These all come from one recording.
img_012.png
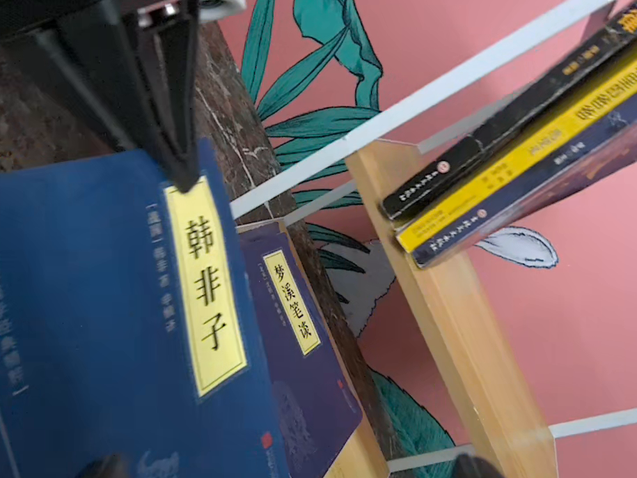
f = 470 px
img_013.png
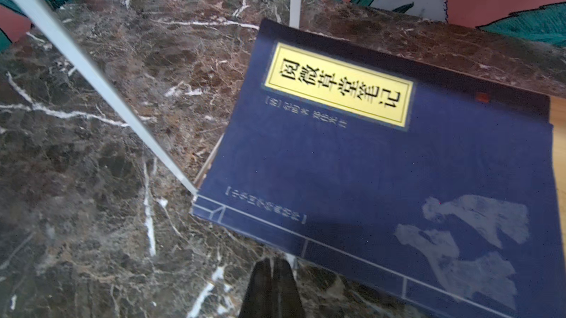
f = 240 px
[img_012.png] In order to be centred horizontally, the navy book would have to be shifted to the right.
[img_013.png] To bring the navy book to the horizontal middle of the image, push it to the left.
